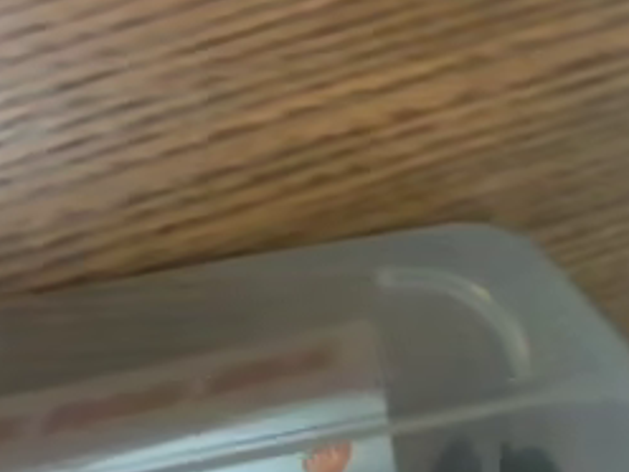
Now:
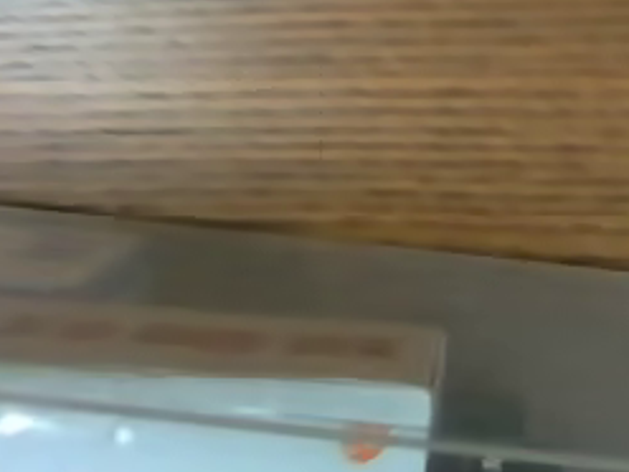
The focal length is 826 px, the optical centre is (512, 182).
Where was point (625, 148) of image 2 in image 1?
[132, 65]
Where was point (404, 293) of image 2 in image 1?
out of view
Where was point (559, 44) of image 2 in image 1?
out of view
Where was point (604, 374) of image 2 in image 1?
[221, 309]
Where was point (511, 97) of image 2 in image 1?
out of view
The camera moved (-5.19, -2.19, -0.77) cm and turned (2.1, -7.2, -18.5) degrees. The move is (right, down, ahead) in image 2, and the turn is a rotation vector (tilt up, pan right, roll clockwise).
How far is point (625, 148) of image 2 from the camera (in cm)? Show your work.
Same point in image 1: (132, 65)
Lens distortion: small
Corrected for the turn = (132, 65) rotated by (-2.1, 7.2, 18.5) degrees = (300, 7)
Parallax in x = 300 - 625 = -325 px
Pixels from centre = 300 - 512 = -212 px
Depth = (focal length * move right - pixels from centre * move ahead) / parallax = (826 * (-5.19) - (-212) * (-0.77)) / (-325) = (-4286.94 - 163.24) / (-325) = -4450.18 / (-325) = 13.7 cm
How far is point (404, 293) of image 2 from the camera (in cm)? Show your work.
Same point in image 1: out of view, so can't triangulate
Estimated depth ~ 13.9 cm
